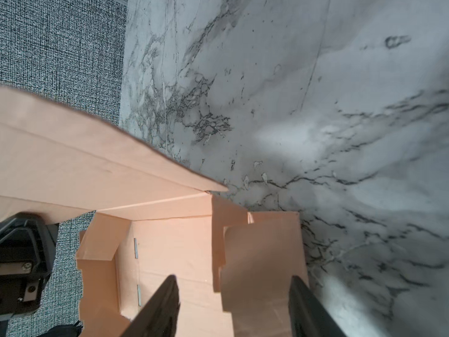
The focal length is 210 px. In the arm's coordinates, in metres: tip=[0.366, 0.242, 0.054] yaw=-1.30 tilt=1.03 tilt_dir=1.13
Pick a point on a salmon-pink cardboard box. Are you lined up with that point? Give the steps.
Salmon-pink cardboard box: at (171, 248)
Going straight down, the gripper lands at: (236, 290)
Gap right in the picture ≈ -0.129 m
Gap up in the picture ≈ -0.007 m (measured in the arm's xy plane; from this camera angle, the point appears above the landing spot)
Picture right, in the arm's axes = (cos(yaw), sin(yaw)) = (cos(-1.30), sin(-1.30)) = (0.267, -0.964)
Picture up, in the arm's axes = (-sin(yaw), cos(yaw)) = (0.964, 0.267)
Move = gap right · picture right + gap up · picture up = -0.129 · (0.267, -0.964) + (-0.007) · (0.964, 0.267) = (-0.041, 0.122) m
New position = tip + move = (0.366, 0.242) + (-0.041, 0.122) = (0.325, 0.364) m
Distance to move = √((-0.041)² + 0.122²) = 0.129 m
Lined up (within 0.02 m)? 0.129 ≥ 0.02, so no
